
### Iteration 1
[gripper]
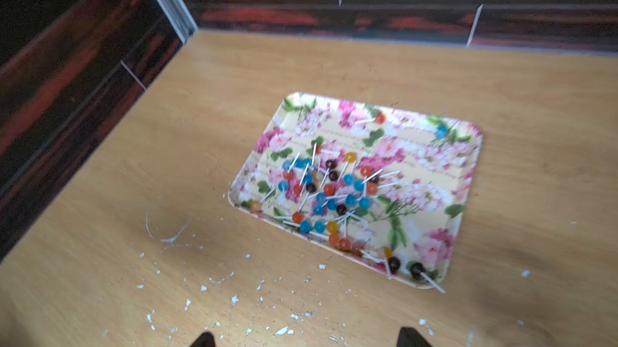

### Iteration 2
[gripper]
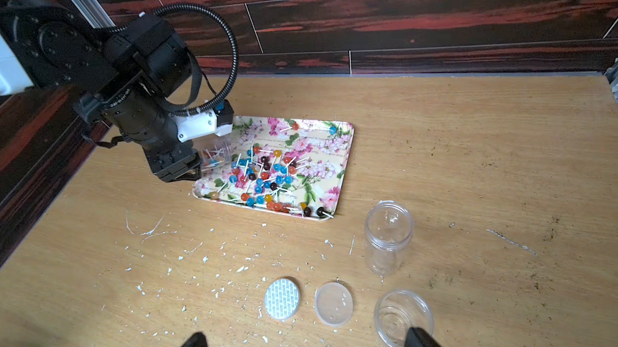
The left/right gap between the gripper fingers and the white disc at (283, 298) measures 0.030 meters left.
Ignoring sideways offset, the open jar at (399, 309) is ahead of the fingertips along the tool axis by 0.181 meters.
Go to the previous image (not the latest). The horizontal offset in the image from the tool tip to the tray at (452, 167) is 0.184 meters right.
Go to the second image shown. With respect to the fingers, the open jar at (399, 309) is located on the right.
